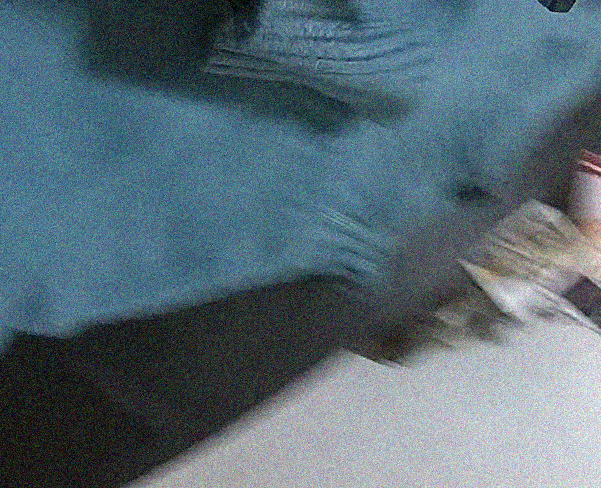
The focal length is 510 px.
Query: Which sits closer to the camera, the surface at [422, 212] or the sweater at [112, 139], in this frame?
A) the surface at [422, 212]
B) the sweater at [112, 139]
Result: B)
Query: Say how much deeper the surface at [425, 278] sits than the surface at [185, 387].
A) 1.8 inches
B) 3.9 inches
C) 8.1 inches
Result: B)
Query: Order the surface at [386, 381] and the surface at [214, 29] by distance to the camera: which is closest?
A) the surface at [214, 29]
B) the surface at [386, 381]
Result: A)
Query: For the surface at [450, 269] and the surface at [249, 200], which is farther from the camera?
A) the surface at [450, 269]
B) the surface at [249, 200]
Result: A)
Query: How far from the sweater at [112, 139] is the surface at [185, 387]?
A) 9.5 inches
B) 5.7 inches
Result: B)
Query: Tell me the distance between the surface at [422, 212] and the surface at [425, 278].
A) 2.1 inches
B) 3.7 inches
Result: B)
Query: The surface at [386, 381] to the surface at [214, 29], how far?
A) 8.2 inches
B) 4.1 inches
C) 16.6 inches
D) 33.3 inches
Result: D)
